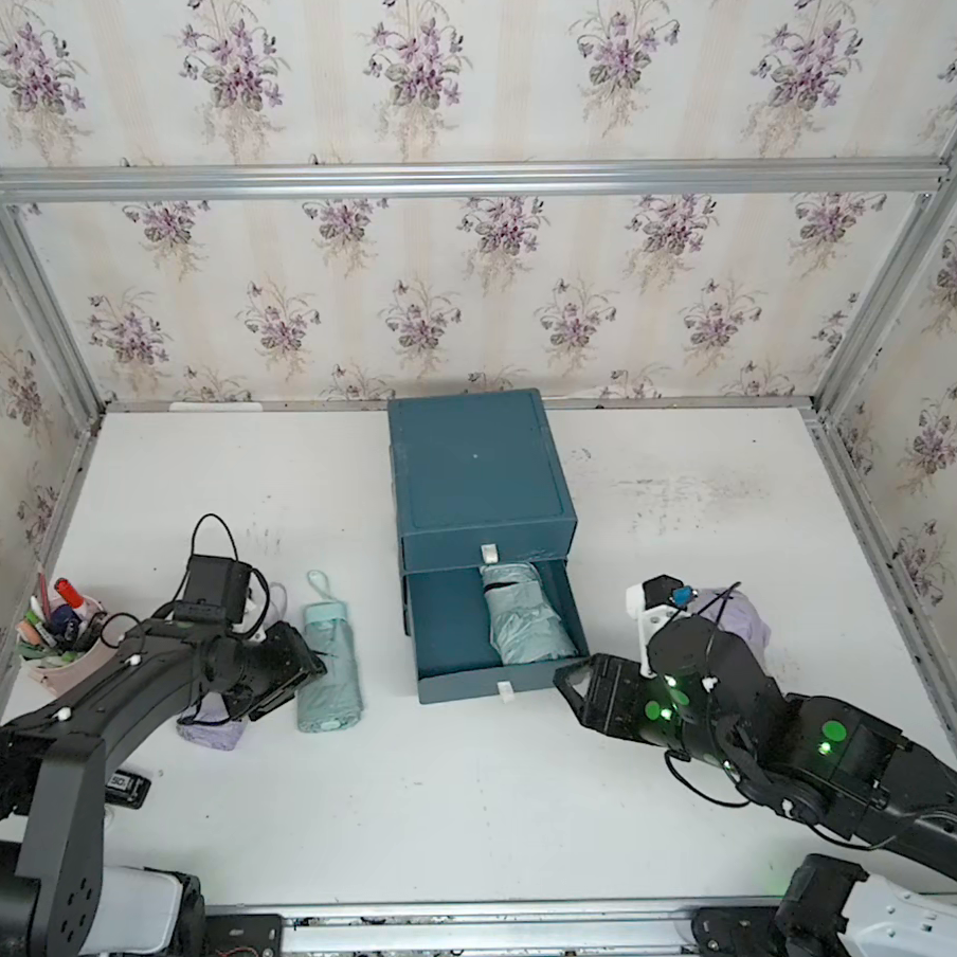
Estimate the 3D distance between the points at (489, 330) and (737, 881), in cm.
77.9
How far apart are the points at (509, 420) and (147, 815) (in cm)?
59.2
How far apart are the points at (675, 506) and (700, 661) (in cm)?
58.6
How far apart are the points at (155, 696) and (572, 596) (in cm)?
45.6
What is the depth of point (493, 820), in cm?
83.6
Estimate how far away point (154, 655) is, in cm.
61.3
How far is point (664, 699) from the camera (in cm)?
64.1
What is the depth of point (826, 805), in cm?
51.8
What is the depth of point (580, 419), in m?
1.284
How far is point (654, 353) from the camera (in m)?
1.219
